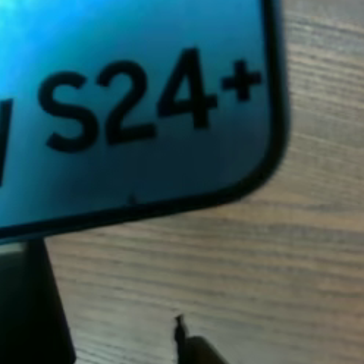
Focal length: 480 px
(1) How far off is the point at x=351, y=300 from whoever took this picture, in cm?
Solution: 27.3 centimeters.
(2) How far off is the charger at x=14, y=310 from whoever took this picture, in cm?
Solution: 6.0 centimeters.
(3) How far off is the point at x=327, y=149 from whoever took this picture, in cm?
Solution: 26.7 centimeters.
(4) How far off is the point at x=175, y=186 from whoever took this picture, in cm?
Solution: 5.3 centimeters.
